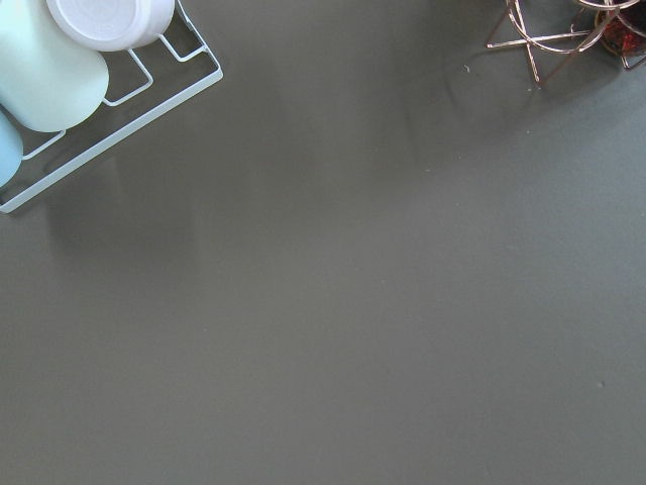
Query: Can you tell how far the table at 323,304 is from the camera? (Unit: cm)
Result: 39.9 centimetres
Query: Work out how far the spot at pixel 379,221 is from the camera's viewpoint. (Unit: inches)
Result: 16.2 inches
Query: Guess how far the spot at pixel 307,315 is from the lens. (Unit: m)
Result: 0.398 metres
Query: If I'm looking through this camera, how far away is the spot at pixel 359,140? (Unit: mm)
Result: 422 millimetres
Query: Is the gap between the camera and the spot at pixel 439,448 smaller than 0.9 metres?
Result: yep
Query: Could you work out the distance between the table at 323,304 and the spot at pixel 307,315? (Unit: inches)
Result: 0.7 inches
